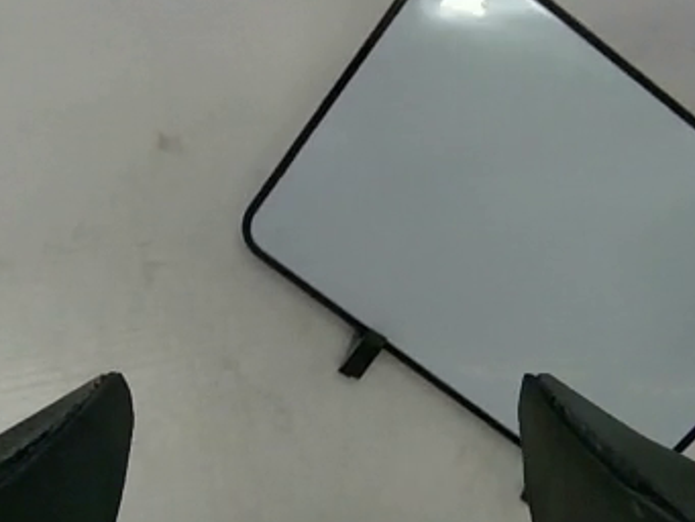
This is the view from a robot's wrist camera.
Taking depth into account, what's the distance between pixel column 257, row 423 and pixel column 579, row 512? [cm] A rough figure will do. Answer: 38
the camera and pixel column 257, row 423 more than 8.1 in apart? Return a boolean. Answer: true
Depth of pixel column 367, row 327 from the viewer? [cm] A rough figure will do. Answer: 48
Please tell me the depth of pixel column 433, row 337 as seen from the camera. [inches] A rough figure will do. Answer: 19
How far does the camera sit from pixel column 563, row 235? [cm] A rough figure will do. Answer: 46
